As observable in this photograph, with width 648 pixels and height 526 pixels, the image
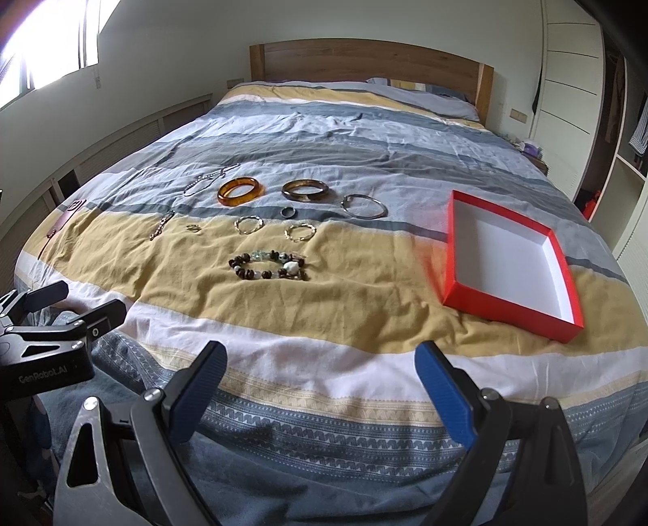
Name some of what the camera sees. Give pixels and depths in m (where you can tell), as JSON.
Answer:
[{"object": "beaded bracelet", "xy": [269, 266]}, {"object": "wooden headboard", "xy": [364, 64], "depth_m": 1.304}, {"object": "amber bangle", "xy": [241, 191]}, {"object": "dark bangle", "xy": [305, 189]}, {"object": "red box", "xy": [511, 259], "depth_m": 0.290}, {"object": "bed", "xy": [324, 323], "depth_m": 0.222}]

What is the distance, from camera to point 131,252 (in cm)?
29.5

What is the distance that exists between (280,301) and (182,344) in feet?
0.34

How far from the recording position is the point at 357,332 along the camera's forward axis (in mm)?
218

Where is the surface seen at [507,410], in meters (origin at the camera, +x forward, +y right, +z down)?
(0.055, 0.061, 0.046)

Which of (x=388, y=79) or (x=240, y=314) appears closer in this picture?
(x=240, y=314)

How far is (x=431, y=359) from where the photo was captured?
0.311ft

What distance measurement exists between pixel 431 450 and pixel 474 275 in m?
0.22

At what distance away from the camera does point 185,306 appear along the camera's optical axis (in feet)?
0.77

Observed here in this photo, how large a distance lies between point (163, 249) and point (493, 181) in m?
0.70

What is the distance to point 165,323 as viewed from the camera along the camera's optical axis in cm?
21.9

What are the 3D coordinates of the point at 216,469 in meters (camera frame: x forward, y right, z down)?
(0.120, -0.072, 0.136)

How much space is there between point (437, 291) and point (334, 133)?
0.59 m

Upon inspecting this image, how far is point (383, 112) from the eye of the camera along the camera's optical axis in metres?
0.99

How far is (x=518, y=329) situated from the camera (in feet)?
0.68

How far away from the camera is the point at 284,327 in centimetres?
22.2

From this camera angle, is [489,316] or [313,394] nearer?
[313,394]

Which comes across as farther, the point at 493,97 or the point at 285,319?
the point at 493,97
